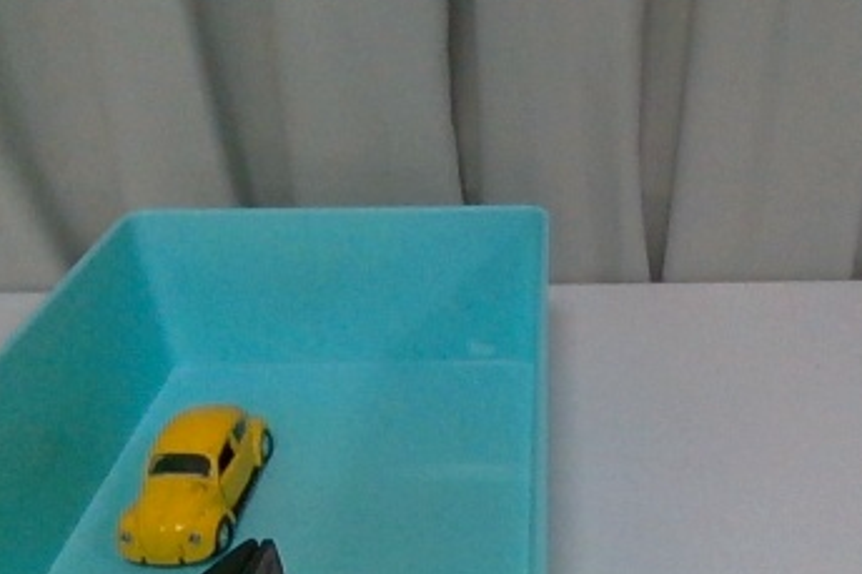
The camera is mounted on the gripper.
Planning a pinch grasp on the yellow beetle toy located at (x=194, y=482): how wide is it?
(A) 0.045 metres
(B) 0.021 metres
A
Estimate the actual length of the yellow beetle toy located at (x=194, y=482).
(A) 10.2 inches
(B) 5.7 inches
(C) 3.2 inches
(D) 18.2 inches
C
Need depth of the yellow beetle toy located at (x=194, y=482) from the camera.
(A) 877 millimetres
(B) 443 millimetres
B
